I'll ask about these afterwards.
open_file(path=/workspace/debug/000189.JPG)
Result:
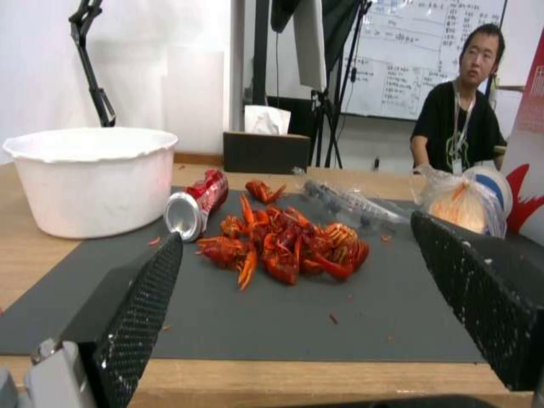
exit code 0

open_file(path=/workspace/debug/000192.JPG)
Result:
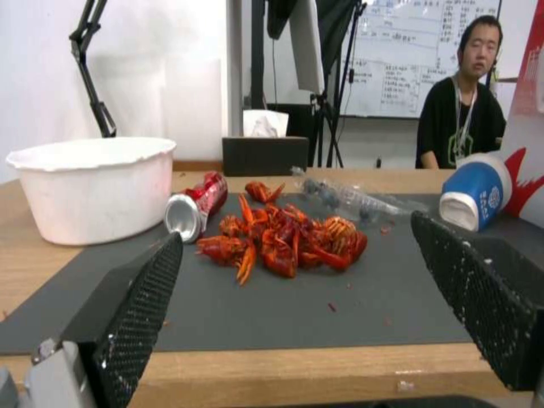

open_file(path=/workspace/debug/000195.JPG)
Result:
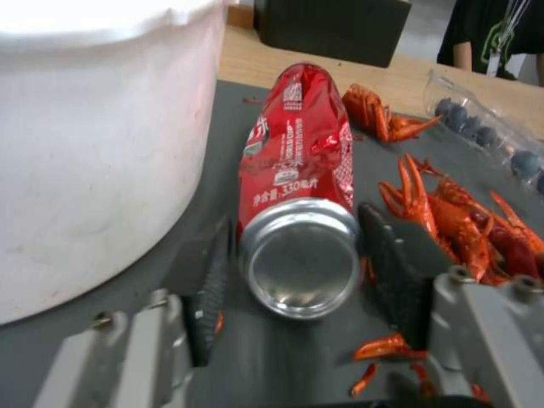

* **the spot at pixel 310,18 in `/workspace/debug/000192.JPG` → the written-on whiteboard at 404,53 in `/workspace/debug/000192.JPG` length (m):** 1.6
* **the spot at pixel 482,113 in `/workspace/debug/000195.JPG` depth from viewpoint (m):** 0.3
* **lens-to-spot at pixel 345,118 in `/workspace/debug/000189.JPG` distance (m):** 2.7
